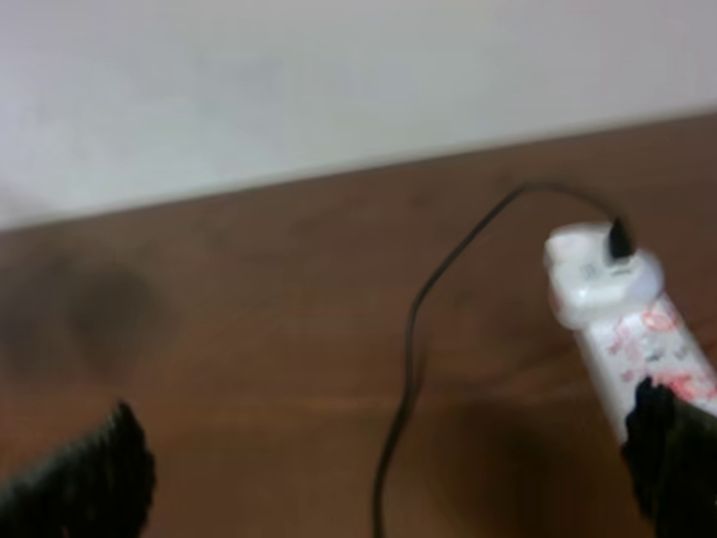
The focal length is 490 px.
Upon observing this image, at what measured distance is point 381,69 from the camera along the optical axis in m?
0.533

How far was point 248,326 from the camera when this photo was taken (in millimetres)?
452

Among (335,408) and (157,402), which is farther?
(157,402)

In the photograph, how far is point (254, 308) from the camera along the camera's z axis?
0.467m

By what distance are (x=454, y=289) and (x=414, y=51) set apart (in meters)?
0.269

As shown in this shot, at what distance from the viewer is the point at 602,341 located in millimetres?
329

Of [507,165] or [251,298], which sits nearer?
[251,298]

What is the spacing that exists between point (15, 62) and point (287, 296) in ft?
1.345

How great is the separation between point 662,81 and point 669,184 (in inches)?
5.65

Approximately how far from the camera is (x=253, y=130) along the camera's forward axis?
590 mm

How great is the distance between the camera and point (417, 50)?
0.518 m

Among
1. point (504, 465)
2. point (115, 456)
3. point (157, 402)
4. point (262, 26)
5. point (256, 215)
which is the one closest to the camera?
point (115, 456)

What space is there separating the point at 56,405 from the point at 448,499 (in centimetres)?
35.0

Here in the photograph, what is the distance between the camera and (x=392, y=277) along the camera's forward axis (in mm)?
460

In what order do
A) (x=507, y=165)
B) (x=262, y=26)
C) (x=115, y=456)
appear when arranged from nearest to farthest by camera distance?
(x=115, y=456) < (x=262, y=26) < (x=507, y=165)

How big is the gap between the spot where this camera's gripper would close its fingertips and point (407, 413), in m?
0.268

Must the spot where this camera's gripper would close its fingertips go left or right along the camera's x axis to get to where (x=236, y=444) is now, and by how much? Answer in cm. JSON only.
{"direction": "left", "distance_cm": 9.3}

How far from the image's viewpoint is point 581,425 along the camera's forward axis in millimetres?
316

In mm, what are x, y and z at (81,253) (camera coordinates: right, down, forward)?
(-344, -20, 612)

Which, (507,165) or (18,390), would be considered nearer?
(18,390)

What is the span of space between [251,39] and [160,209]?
0.257m

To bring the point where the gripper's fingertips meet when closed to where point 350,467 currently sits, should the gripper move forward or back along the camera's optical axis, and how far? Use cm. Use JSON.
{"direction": "forward", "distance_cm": 23.7}

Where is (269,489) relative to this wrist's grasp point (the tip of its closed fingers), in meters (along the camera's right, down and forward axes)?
(-0.063, 0.116, 0.238)

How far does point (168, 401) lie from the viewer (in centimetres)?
40.9

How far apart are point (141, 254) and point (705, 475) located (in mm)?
597

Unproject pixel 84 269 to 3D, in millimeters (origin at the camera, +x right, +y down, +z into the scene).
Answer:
(-325, 1, 585)

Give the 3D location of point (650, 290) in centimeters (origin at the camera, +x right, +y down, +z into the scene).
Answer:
(20.1, 1.5, 32.5)
